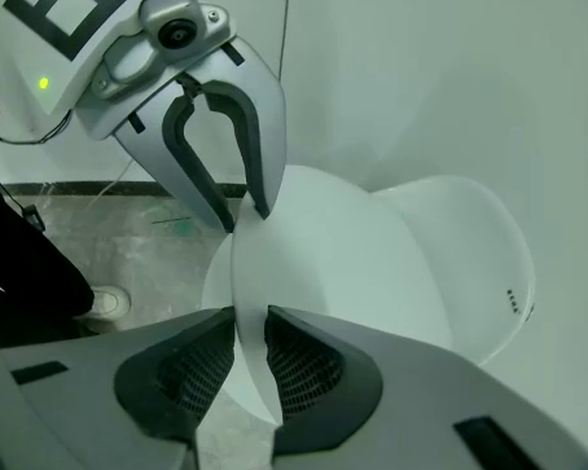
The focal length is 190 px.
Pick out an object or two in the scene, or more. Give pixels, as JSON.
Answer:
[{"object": "lid", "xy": [317, 251]}]

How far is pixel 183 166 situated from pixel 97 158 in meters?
0.75

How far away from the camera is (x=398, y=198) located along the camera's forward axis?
426 mm

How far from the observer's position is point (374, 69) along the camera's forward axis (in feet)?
1.61

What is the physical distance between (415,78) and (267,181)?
80.8 centimetres

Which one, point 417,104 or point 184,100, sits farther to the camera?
point 417,104

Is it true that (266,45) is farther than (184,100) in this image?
Yes

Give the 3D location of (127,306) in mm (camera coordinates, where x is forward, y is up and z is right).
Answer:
(480, -250, -522)

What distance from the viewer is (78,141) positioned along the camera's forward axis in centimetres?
36.1

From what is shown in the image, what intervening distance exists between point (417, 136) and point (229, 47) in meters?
0.94

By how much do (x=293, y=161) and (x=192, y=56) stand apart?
2.462 feet

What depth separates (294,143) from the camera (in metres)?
0.70

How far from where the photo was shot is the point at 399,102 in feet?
2.05

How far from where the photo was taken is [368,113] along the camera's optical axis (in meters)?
0.65

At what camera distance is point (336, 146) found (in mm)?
765

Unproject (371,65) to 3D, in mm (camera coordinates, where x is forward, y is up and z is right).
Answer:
(479, 513, 267)

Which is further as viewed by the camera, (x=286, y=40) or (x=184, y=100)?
(x=286, y=40)

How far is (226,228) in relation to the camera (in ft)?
0.41
